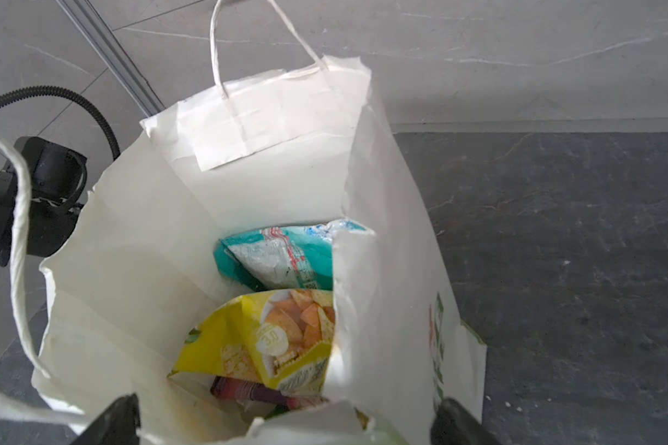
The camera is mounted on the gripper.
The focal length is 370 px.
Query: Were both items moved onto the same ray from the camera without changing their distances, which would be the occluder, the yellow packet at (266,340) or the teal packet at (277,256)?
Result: The yellow packet
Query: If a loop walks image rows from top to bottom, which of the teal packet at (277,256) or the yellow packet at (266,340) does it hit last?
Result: The yellow packet
